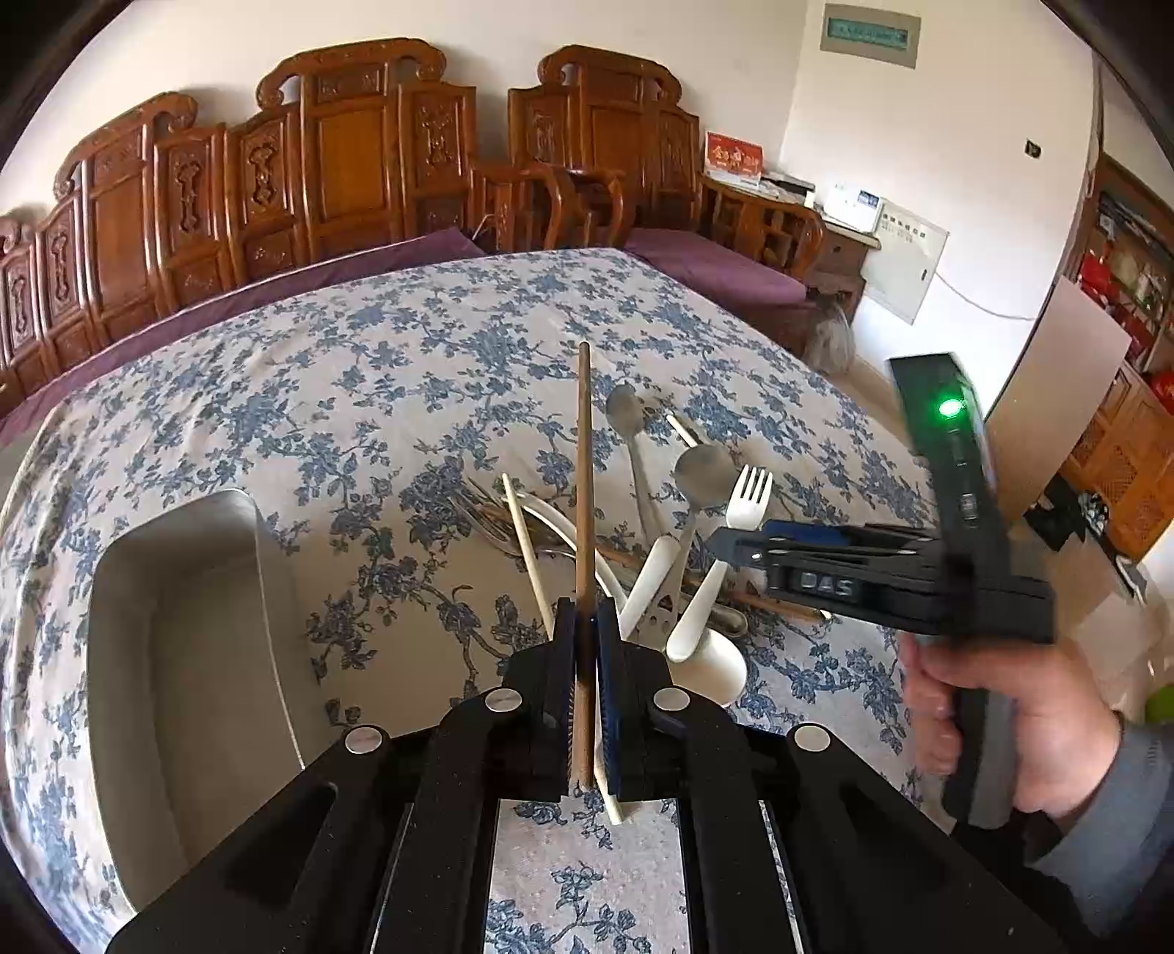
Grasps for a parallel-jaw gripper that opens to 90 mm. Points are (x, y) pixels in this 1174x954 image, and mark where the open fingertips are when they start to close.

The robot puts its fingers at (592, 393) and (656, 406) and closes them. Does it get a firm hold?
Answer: No

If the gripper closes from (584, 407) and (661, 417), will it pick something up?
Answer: Yes

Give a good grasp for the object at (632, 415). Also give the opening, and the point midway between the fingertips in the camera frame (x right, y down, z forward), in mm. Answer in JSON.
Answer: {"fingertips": [[591, 407], [655, 420]], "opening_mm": 51, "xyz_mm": [28, -66, 341]}

